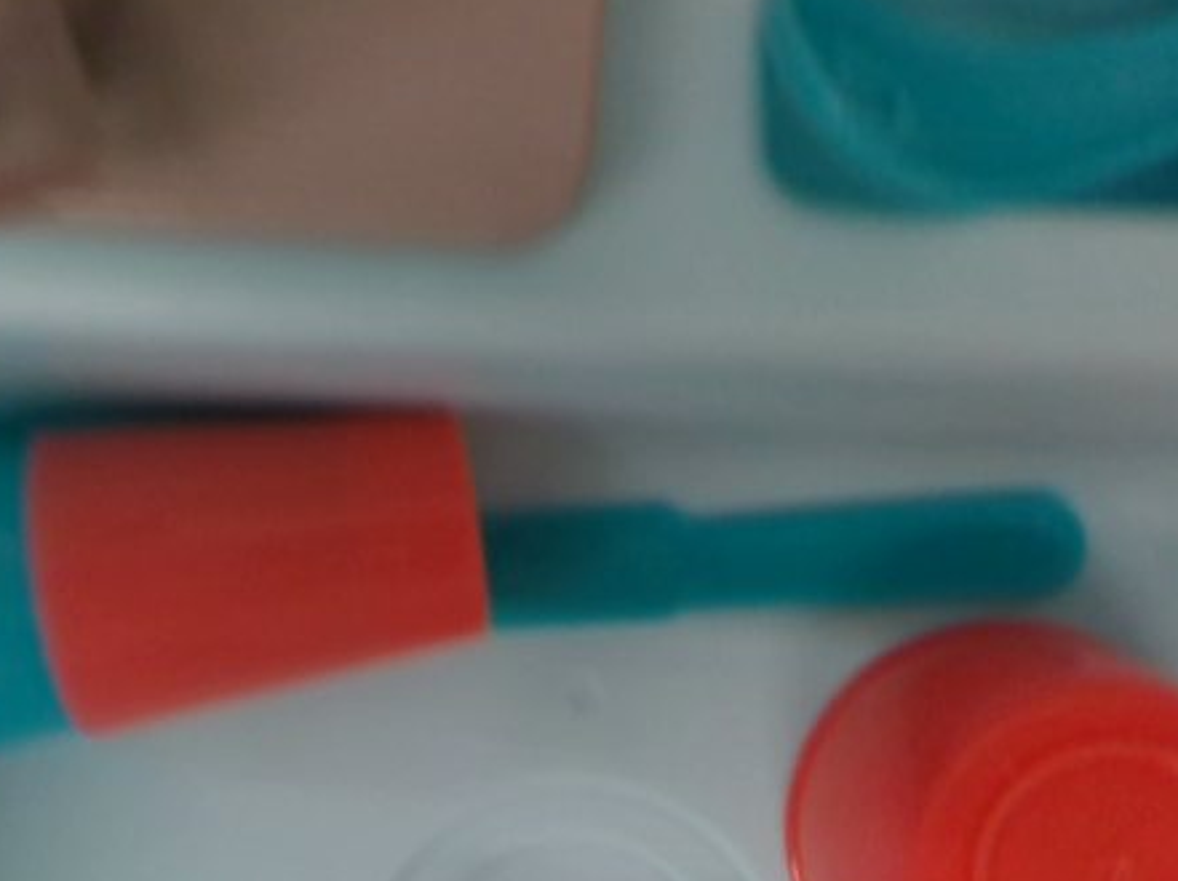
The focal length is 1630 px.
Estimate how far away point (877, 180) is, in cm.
16.7
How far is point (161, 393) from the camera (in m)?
0.210
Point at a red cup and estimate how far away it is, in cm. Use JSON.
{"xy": [1035, 839], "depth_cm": 18.8}
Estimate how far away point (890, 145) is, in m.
0.167
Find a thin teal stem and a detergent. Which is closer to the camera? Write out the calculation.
Thin teal stem: pixel (792, 559), depth ≈ 22.9 cm
Detergent: pixel (204, 577), depth ≈ 19.8 cm
Depths: 19.8 < 22.9
Closer: detergent
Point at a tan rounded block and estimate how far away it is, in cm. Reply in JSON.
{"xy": [177, 94], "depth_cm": 15.4}
